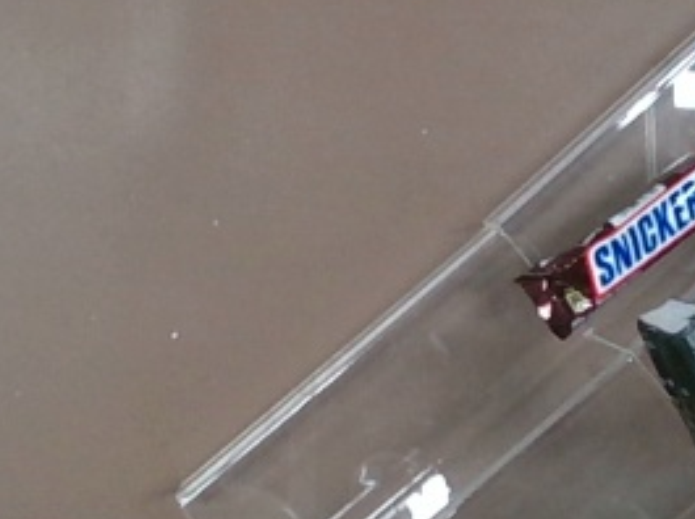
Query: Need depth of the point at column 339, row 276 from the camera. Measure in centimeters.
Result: approx. 59.2cm
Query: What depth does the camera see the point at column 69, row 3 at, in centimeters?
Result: approx. 58.1cm
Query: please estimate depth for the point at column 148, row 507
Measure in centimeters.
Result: approx. 59.0cm
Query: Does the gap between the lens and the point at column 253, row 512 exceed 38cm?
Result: yes
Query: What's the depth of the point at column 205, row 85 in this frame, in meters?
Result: approx. 0.586m
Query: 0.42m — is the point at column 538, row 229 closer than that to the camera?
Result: no
